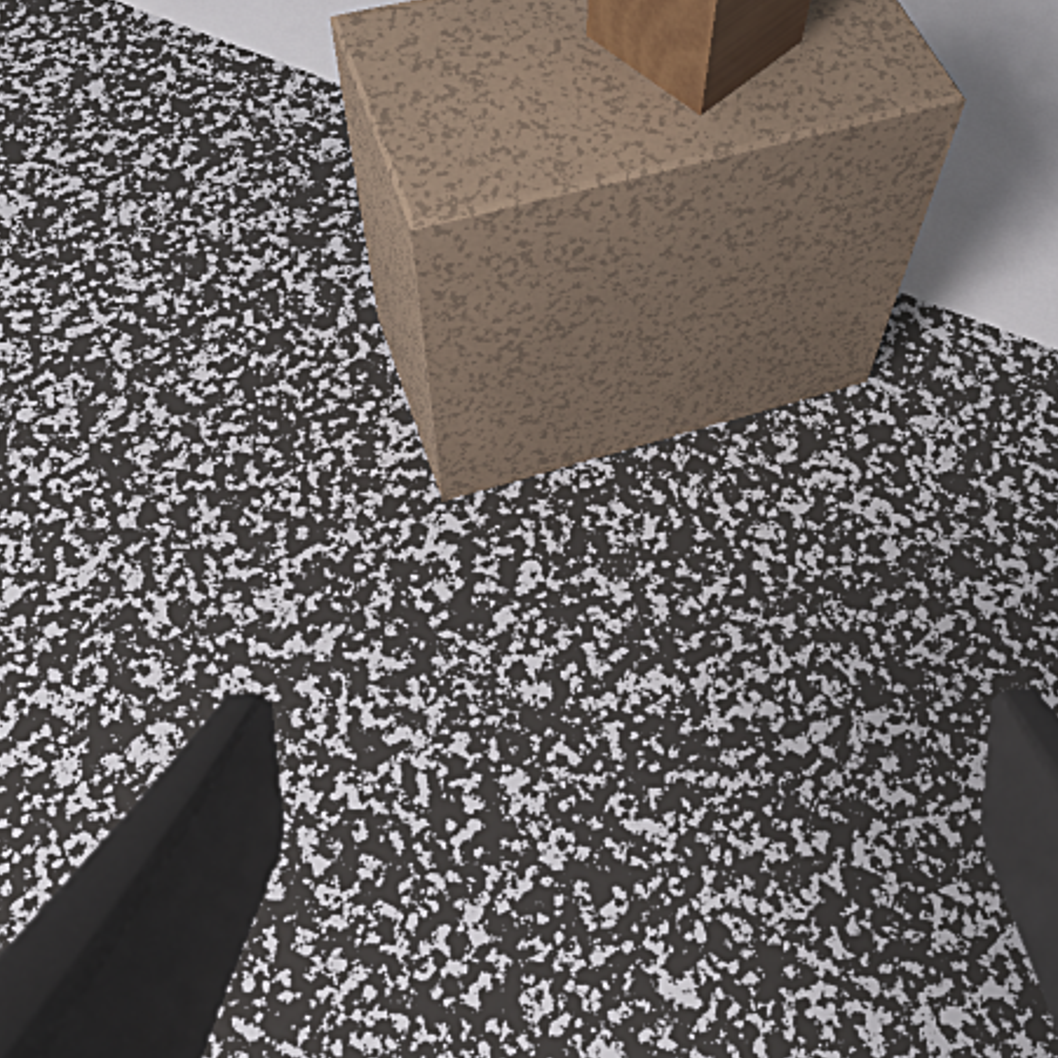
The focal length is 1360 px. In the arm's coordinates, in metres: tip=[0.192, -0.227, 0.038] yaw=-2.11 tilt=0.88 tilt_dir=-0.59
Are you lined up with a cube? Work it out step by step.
Cube: at (700, 5)
Spot straight below the gripper: (593, 983)
Gap right in the picture ~ 0.009 m
Gap up in the picture ~ 0.106 m
Picture right, in the arm's axes = (cos(yaw), sin(yaw)) = (cos(-2.11), sin(-2.11)) = (-0.513, -0.858)
Picture up, in the arm's axes = (-sin(yaw), cos(yaw)) = (0.858, -0.513)
Move = gap right * picture right + gap up * picture up = 0.009 * (-0.513, -0.858) + 0.106 * (0.858, -0.513) = (0.086, -0.062) m
New position = tip + move = (0.192, -0.227) + (0.086, -0.062) = (0.278, -0.289) m
Length of the move = sqrt(0.086**2 + (-0.062)**2) = 0.106 m
Lined up (within 0.02 m)? 0.106 >= 0.02, so no
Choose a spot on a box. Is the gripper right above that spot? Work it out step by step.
Box: at (629, 216)
Spot straight below the gripper: (593, 983)
Gap right in the picture ~ 0.002 m
Gap up in the picture ~ 0.092 m
Picture right, in the arm's axes = (cos(yaw), sin(yaw)) = (cos(-2.11), sin(-2.11)) = (-0.513, -0.858)
Picture up, in the arm's axes = (-sin(yaw), cos(yaw)) = (0.858, -0.513)
Move = gap right * picture right + gap up * picture up = 0.002 * (-0.513, -0.858) + 0.092 * (0.858, -0.513) = (0.078, -0.049) m
New position = tip + move = (0.192, -0.227) + (0.078, -0.049) = (0.270, -0.276) m
Length of the move = sqrt(0.078**2 + (-0.049)**2) = 0.092 m
Lined up (within 0.02 m)? 0.092 >= 0.02, so no
